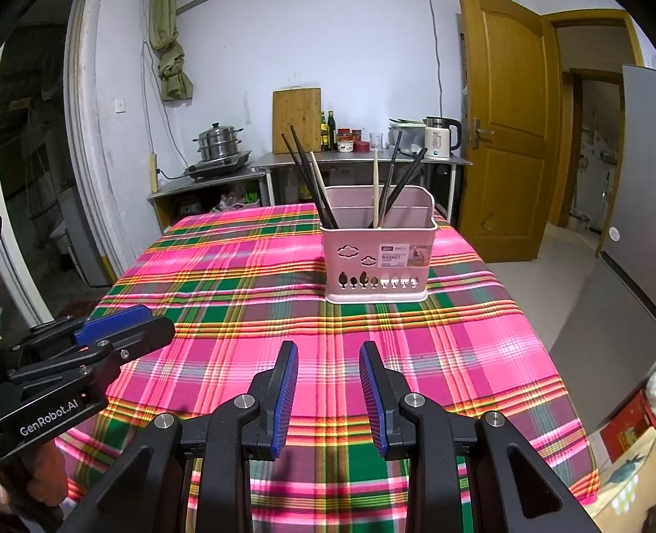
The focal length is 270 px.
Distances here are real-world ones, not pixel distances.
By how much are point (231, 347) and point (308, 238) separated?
296 mm

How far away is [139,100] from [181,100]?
425mm

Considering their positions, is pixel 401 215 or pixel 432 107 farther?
pixel 432 107

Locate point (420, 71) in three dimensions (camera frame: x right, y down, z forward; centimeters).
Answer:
(61.4, -131.4, 137.7)

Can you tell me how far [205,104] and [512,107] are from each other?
1991 mm

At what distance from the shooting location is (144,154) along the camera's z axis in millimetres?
1199

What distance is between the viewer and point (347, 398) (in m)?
0.246

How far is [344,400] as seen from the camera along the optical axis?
0.244 meters

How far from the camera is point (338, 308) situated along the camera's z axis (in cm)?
36.5

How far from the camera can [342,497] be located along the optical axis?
15.9cm

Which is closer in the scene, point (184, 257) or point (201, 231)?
point (184, 257)

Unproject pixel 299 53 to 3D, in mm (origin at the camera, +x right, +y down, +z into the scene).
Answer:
(-178, -1390, 1342)

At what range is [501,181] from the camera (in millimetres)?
1400

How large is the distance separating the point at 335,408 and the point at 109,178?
4.803 ft

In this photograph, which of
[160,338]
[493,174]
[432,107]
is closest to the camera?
[160,338]

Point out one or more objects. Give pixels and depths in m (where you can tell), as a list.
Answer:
- steel counter (354,157): 1.355 m
- wooden door (502,142): 1.268 m
- cutting board (296,118): 1.530 m
- steamer pot (218,139): 1.337 m
- plaid tablecloth (241,273): 0.460 m
- pale wooden chopstick (375,186)

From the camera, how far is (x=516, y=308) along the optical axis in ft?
1.073

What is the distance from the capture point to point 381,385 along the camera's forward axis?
85 mm
